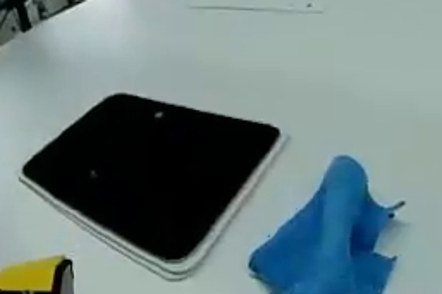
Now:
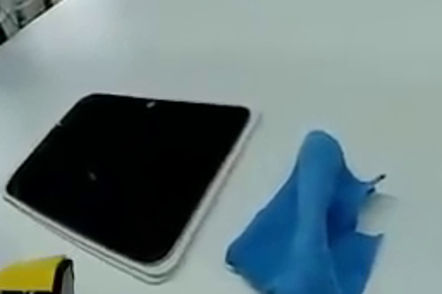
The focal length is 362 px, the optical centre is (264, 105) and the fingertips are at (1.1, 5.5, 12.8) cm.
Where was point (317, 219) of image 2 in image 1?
[340, 235]
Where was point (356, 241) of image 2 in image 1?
[373, 260]
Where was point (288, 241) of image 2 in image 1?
[310, 253]
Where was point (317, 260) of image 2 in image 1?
[338, 272]
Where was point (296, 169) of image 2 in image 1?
[322, 188]
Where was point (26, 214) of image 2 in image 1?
[43, 198]
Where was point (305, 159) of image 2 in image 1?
[331, 180]
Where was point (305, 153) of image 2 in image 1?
[331, 175]
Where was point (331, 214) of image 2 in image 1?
[354, 231]
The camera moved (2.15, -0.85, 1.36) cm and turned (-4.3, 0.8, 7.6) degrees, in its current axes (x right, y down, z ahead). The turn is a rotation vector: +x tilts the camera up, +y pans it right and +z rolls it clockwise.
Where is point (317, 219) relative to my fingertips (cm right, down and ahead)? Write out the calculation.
In image 1: (340, 235)
Lens distortion: too large to triangulate
Estimated depth ≈ 18.2 cm
Right of the camera ≈ 2.8 cm
Down from the camera ≈ 6.0 cm
Offset = (right, down, depth) - fingertips = (2.8, 6.0, 18.2) - (1.1, 5.5, 12.8) = (1.7, 0.5, 5.4) cm
Between the fingers? no
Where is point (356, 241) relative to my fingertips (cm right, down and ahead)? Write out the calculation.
In image 1: (373, 260)
Lens distortion: too large to triangulate
Estimated depth ≈ 19.0 cm
Right of the camera ≈ 5.2 cm
Down from the camera ≈ 7.7 cm
Offset = (right, down, depth) - fingertips = (5.2, 7.7, 19.0) - (1.1, 5.5, 12.8) = (4.1, 2.2, 6.2) cm
Between the fingers? no
